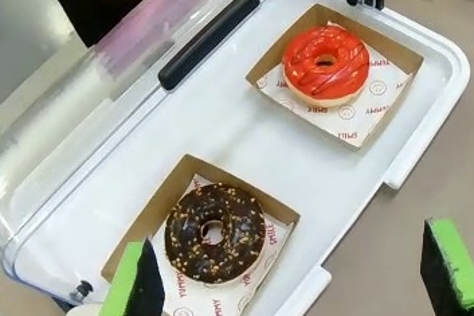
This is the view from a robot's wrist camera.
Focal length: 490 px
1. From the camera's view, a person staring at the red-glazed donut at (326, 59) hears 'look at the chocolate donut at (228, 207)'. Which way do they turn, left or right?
left
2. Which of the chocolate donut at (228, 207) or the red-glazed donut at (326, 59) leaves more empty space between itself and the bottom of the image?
the red-glazed donut
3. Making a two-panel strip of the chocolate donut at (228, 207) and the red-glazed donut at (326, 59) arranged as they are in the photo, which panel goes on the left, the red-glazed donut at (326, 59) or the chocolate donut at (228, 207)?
the chocolate donut
